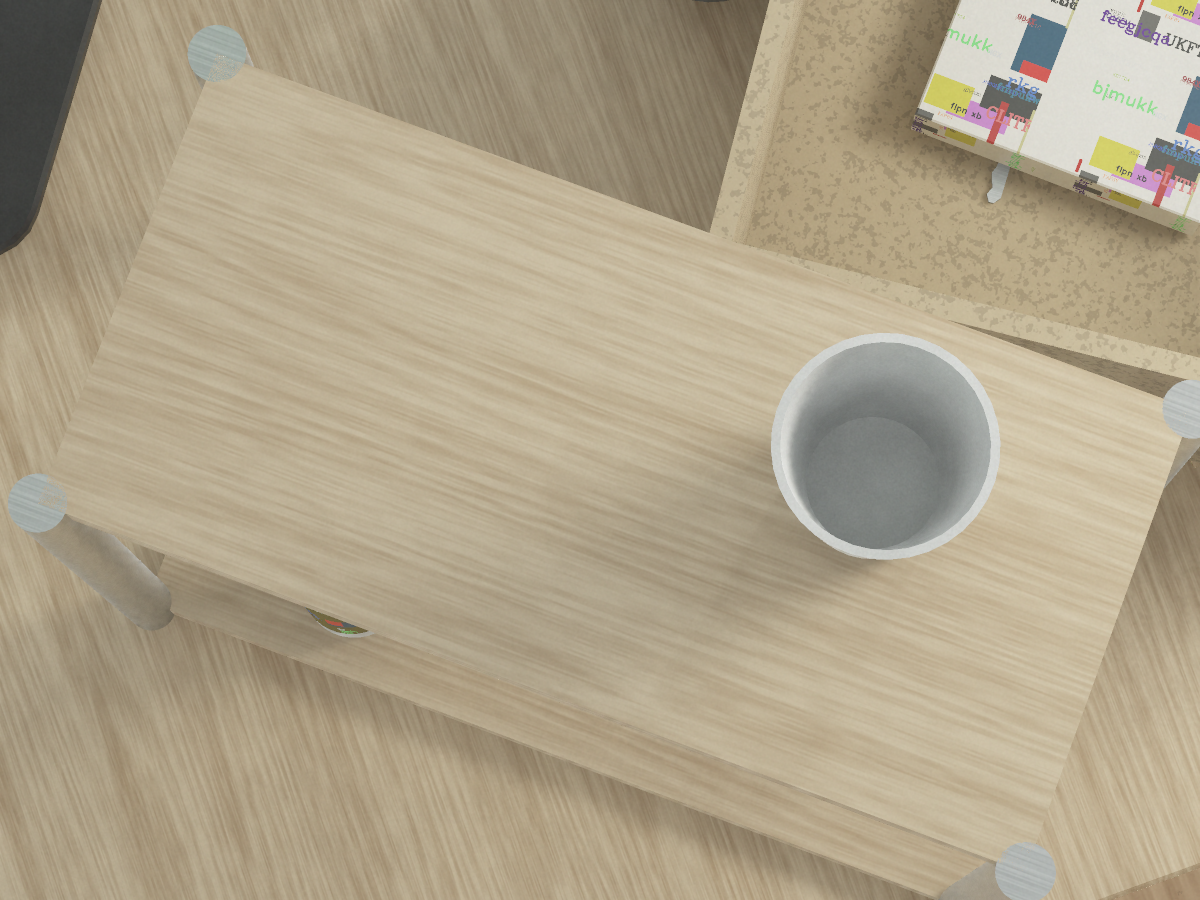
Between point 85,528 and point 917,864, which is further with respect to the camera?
point 917,864

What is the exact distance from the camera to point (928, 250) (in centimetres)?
171.7

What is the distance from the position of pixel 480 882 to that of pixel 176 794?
13.1 cm

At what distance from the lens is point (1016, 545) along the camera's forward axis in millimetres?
1387

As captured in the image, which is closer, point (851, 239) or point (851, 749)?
point (851, 749)

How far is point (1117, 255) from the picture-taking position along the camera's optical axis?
5.628 ft

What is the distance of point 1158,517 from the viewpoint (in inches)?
66.99

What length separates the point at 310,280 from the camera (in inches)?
55.29

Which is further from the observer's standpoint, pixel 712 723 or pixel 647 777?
pixel 647 777

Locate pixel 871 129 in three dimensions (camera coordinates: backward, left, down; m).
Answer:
(-1.725, -0.114, -0.135)

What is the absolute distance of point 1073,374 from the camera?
1.40 metres

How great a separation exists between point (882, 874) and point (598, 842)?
0.385 ft

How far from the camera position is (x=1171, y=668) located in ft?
5.55

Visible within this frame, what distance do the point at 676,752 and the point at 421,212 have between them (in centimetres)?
34.8

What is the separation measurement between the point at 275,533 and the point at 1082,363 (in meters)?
0.34

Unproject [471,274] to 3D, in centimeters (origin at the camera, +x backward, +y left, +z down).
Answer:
(-140.4, 4.4, -6.0)

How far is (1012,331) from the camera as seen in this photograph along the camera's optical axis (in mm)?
1542
